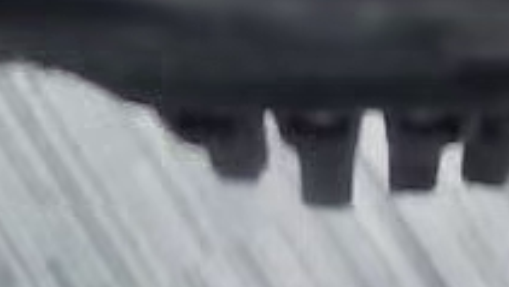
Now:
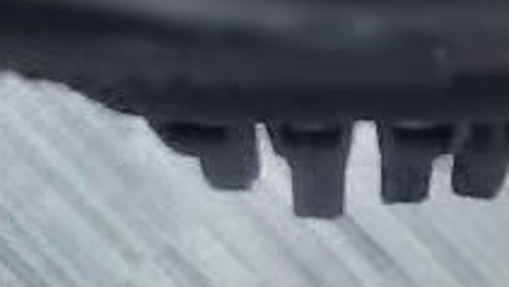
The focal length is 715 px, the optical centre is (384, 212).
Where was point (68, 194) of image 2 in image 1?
[155, 169]
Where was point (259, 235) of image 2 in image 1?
[330, 248]
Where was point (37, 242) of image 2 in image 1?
[116, 210]
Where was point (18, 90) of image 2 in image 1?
hidden
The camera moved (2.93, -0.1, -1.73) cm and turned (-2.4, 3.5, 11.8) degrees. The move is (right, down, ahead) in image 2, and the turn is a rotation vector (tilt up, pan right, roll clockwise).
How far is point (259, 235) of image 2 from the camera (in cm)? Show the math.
In image 1: (330, 248)
Lens distortion: small
With the camera's turn undone = (330, 248) rotated by (2.4, -3.5, -11.8) degrees = (292, 233)
Parallax in x = 292 − 259 = 33 px
Pixels from centre = 292 − 384 = -92 px
Depth = (focal length × move right − pixels from centre × move ahead) ÷ parallax = (715 × 2.93 − (-92) × (-1.73)) ÷ 33 = (2094.95 − 159.16) ÷ 33 = 1935.79 ÷ 33 = 58.7 cm
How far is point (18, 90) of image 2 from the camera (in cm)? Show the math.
In image 1: hidden, so can't triangulate
Estimated depth ≈ 55.2 cm
